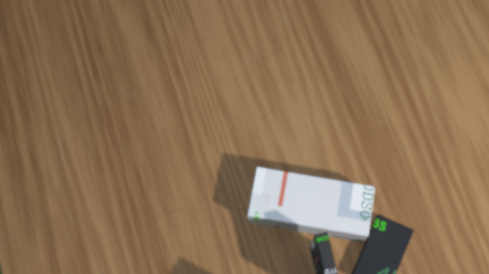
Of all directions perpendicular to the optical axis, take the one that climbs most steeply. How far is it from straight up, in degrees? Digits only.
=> 70
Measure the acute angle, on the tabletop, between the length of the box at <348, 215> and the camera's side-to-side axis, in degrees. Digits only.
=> 11
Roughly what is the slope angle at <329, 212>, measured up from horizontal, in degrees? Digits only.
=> 0
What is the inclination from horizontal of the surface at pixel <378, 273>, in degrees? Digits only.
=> 0
